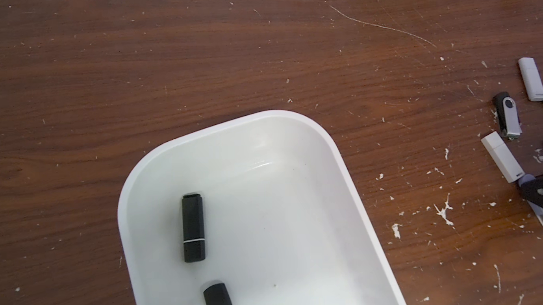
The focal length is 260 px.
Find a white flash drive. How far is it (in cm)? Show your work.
Position in the image: (531, 78)
Edge pixels: (525, 57), (538, 101)
Span in the image = sqrt((538 - 525)^2 + (101 - 57)^2) = 46 px
Physical span ≈ 5.9 cm
Distance from the camera = focal length * physical span / span in the image = 260 * 5.9 / 46 = 33.3 cm
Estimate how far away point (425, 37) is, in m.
0.34
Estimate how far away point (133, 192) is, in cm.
19.1
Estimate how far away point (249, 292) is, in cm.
23.7
